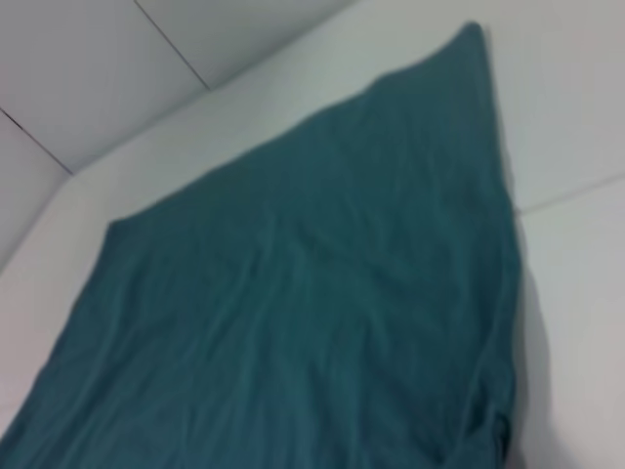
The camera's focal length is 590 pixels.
The shirt at (294, 322) is at a depth of 421 millimeters.
The spot at (200, 284) is at a depth of 543 millimeters.
The spot at (562, 360) is at a depth of 290 millimeters.
The spot at (447, 229) is at a depth of 394 millimeters.
The spot at (243, 357) is at a depth of 429 millimeters.
The spot at (115, 148) is at a depth of 1113 millimeters.
The distance between the lens and the spot at (116, 63) is 989 millimeters.
The shirt at (294, 322) and the spot at (200, 284) are 154 millimeters apart.
